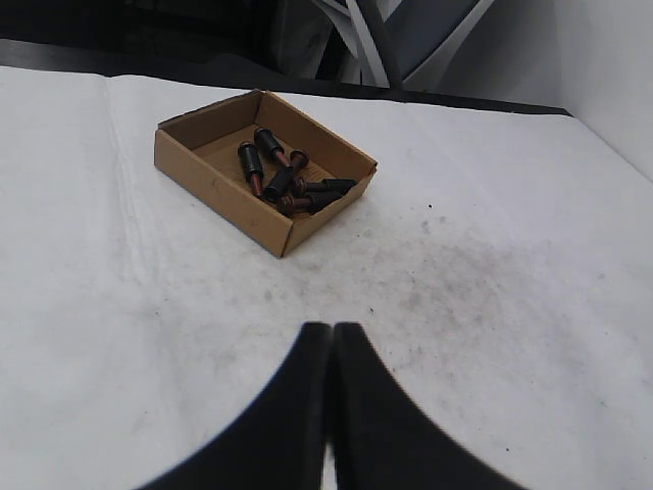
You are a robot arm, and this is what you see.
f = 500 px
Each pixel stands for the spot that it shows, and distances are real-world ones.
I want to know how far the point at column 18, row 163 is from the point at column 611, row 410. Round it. approx. 51 centimeters
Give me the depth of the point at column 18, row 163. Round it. approx. 40 centimeters
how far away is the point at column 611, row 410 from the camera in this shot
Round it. approx. 40 centimeters
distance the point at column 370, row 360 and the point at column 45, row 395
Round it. approx. 25 centimeters
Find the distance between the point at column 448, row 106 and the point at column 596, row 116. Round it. approx. 28 centimeters
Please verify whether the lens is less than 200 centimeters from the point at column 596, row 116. yes
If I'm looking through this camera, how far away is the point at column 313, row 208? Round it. approx. 45 centimeters
